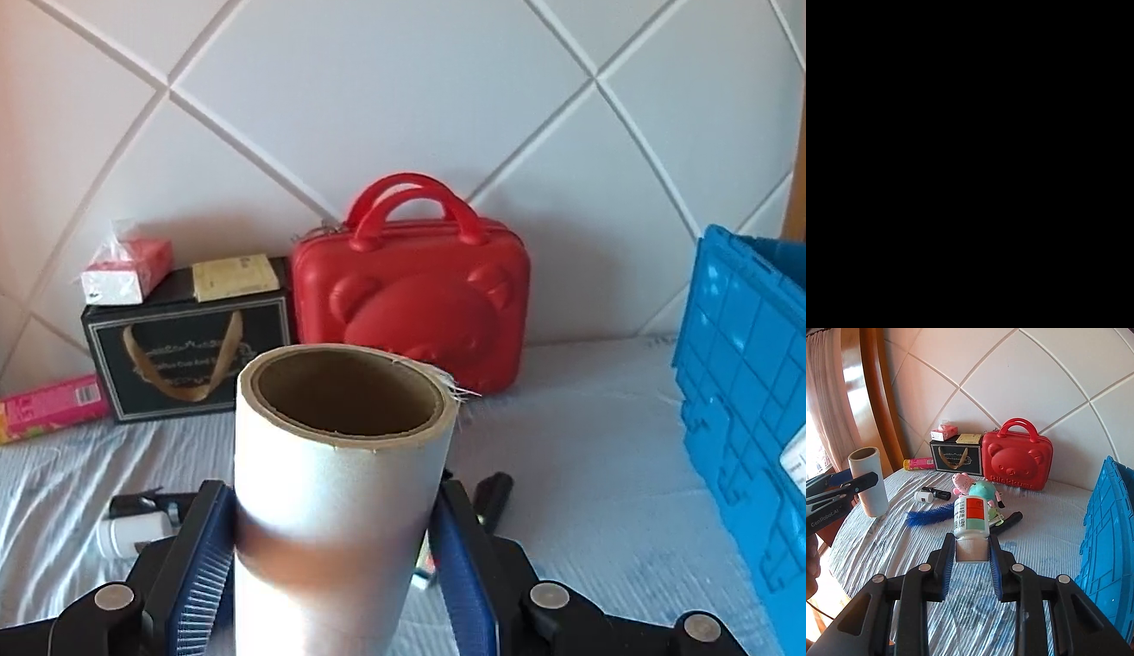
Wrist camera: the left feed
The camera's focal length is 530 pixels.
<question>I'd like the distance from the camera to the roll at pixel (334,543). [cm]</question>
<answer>9.2</answer>
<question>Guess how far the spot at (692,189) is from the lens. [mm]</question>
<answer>812</answer>
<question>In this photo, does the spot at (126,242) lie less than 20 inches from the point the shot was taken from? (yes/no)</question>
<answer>no</answer>
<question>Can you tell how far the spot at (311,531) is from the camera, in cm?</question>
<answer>9.1</answer>
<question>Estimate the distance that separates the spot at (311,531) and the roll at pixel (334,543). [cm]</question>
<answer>0.5</answer>
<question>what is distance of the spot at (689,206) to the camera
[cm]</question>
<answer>82.7</answer>
